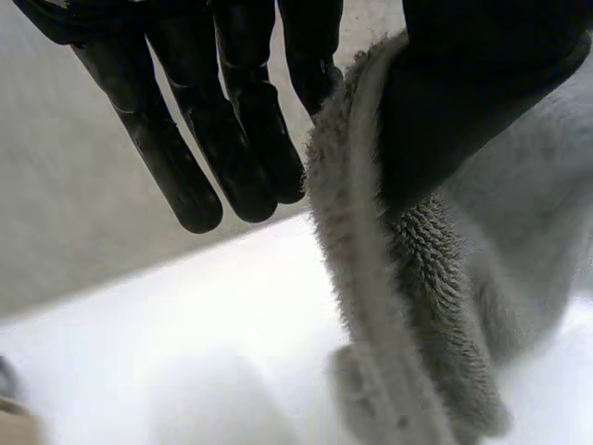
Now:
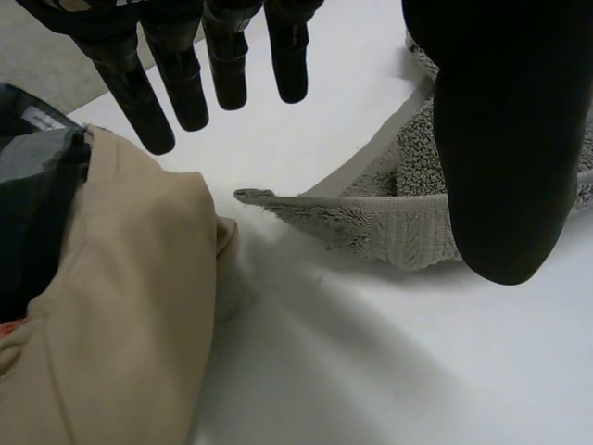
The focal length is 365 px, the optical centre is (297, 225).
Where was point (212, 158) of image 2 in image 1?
out of view
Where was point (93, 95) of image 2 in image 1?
[77, 292]
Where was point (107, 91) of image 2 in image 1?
[92, 290]
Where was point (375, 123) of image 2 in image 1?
out of view
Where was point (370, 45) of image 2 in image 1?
[316, 335]
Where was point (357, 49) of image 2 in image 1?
[303, 335]
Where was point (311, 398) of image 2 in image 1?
out of view
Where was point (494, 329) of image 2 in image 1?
out of view
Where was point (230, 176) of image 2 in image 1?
out of view
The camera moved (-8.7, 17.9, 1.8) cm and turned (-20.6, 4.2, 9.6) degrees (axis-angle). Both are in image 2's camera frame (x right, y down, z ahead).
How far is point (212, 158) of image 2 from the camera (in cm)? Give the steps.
Match in image 1: out of view, so can't triangulate
Depth by eye ≈ 34.4 cm
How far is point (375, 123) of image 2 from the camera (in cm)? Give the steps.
Match in image 1: out of view, so can't triangulate
Depth by eye ≈ 31.9 cm
